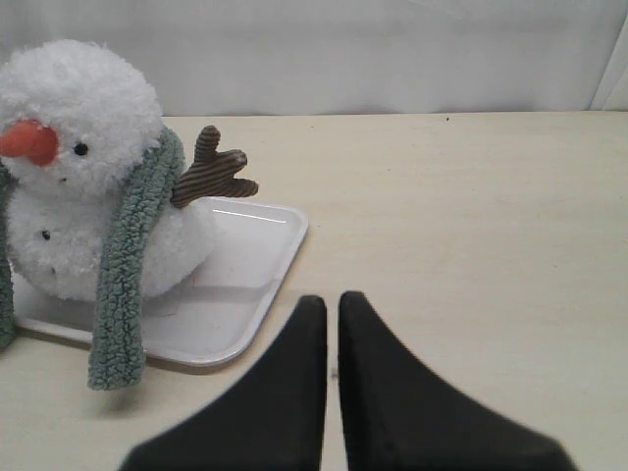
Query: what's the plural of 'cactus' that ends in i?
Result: cacti
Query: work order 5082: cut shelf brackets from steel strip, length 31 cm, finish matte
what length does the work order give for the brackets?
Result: the work order gives a length of 31 cm.
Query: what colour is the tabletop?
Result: pale beige
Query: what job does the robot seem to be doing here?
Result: it seems to be moving a plush snowman onto or off a tray, though the gripper isn't holding anything right now.
Query: How far away does point (544, 271) sit from the point where this was shot in inches?
Result: 16.4 inches
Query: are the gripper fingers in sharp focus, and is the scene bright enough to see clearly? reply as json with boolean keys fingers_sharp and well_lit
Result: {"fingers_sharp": false, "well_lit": true}
Query: How far is the snowman at (78, 128) from me, looking through this camera in inches?
Result: 11.4 inches
